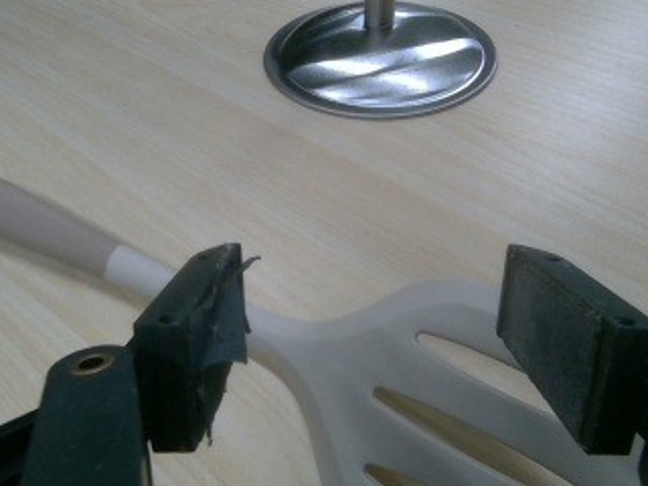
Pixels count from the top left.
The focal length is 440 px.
the handle seen at (x=15, y=215) z-depth = 20.1 cm
camera range to the surface at (x=406, y=300) = 17.0 cm
the handle seen at (x=15, y=215) distance from the surface at (x=61, y=294) = 4.9 cm
the surface at (x=140, y=300) camera distance = 17.9 cm
spatial distance the surface at (x=375, y=82) to the surface at (x=41, y=351) = 21.1 cm
the surface at (x=383, y=193) distance from viewpoint = 20.6 cm
the surface at (x=375, y=82) vs the surface at (x=304, y=227) nearer camera = the surface at (x=304, y=227)
